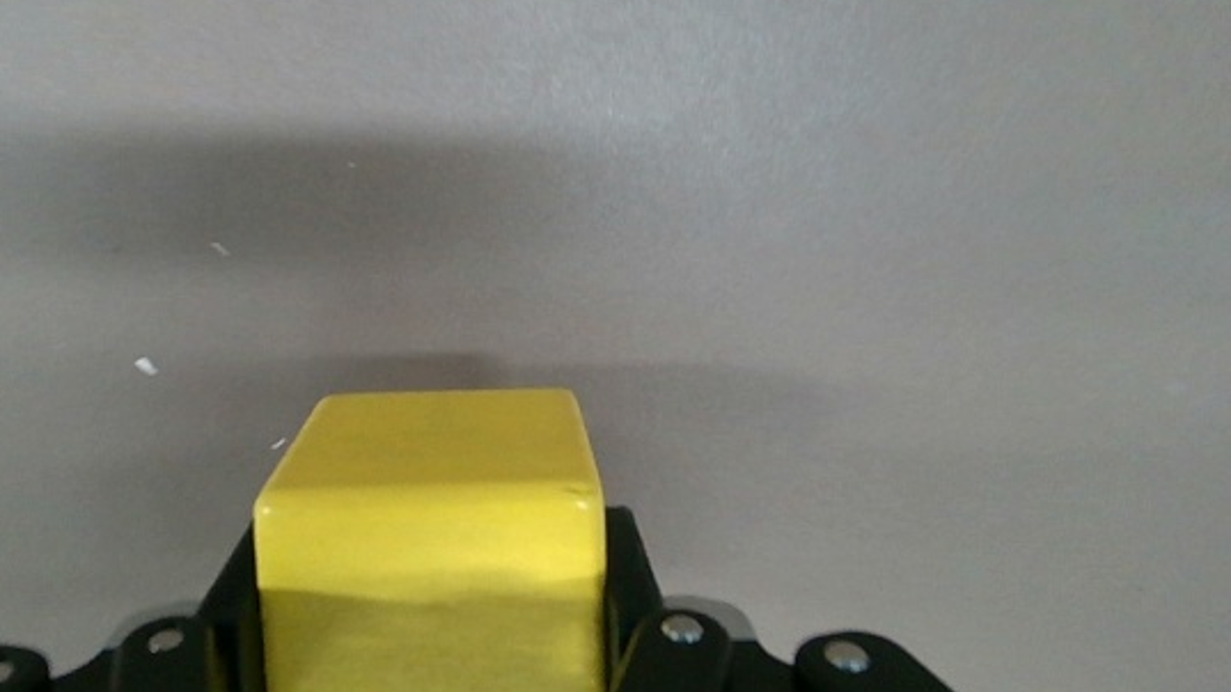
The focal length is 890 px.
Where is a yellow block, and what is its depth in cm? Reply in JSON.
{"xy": [429, 523], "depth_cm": 12.4}
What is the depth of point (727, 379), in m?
0.21
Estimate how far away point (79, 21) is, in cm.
19.7
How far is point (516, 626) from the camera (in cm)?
12.5
